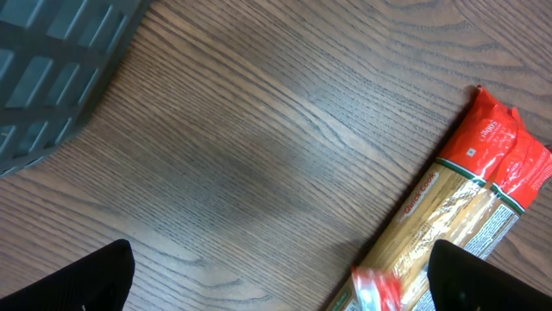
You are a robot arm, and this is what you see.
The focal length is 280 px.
Which way is the pasta package located at x=467, y=199 from the gripper, left or right? Use a full sentence.

With respect to the fingers, the pasta package located at x=467, y=199 is located on the right.

sideways move needed to align with the red packet located at x=372, y=285? Use a full sentence.

I need to move sideways to line up with the red packet located at x=372, y=285, and the move is 7.9 centimetres to the right.

How far ahead along the tool axis is the pasta package located at x=467, y=199 from the TCP? Use a full sentence.

The forward distance from the fingertips along the approach axis to the pasta package located at x=467, y=199 is 10.4 centimetres.

From the camera, how far is the red packet located at x=372, y=285? Use a full sentence.

The camera sees the red packet located at x=372, y=285 at a depth of 22.9 centimetres.

